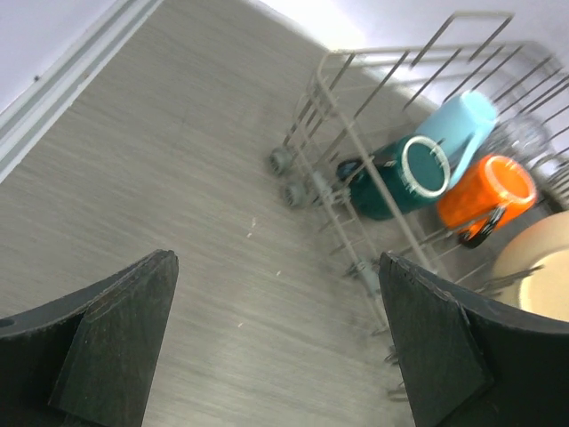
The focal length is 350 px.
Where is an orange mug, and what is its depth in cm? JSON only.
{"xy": [494, 191], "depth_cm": 41.3}
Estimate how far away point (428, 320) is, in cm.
10.0
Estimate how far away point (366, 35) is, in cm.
60.9
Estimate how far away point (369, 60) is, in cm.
62.4
